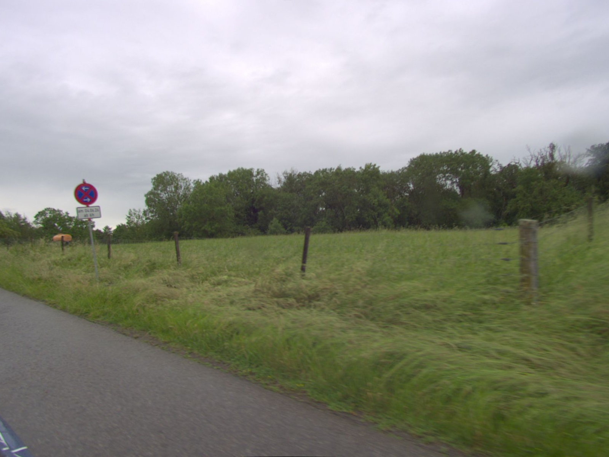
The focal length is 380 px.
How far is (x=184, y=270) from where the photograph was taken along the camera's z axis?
9.37m

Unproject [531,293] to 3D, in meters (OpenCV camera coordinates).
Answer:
(2.77, 0.77, 4.77)

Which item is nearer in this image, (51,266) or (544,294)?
(544,294)

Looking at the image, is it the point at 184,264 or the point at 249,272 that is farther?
the point at 184,264

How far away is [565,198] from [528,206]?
579 centimetres

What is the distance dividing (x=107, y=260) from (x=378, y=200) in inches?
2809

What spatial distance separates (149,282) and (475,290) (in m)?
6.55

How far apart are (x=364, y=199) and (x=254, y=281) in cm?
7387

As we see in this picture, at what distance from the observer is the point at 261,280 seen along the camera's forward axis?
7433mm

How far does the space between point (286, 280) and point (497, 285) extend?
349 cm

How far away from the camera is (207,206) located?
73022 millimetres

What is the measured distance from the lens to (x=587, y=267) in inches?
220

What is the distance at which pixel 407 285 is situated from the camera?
19.4 ft

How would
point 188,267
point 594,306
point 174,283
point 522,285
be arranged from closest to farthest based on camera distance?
point 594,306, point 522,285, point 174,283, point 188,267

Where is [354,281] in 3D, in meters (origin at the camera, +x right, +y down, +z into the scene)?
(0.77, 0.80, 5.94)

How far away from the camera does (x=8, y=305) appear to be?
27.3 feet

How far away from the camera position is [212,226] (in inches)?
2878

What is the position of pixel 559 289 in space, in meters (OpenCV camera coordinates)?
(3.25, 0.75, 4.98)

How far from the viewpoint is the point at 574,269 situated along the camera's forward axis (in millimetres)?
5186

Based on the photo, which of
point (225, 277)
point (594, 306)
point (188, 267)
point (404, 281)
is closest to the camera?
point (594, 306)

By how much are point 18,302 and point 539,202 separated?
84.1 m

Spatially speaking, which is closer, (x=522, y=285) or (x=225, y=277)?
(x=522, y=285)

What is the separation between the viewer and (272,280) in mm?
7308
